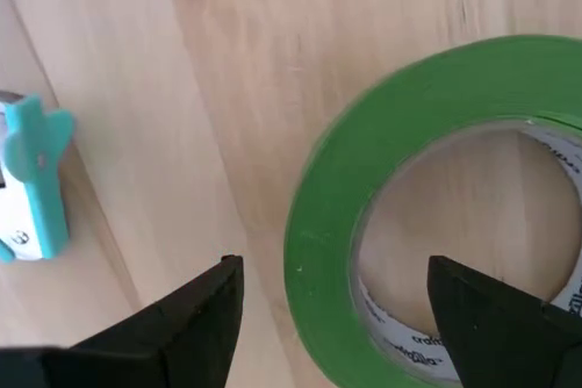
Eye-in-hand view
If a person looks straight into the lens, is the teal staple remover at [8, 208] on their left side relative to the green tape roll at [566, 83]?

no

Is the green tape roll at [566, 83]'s pixel column index in the image lower than the teal staple remover at [8, 208]'s?

no

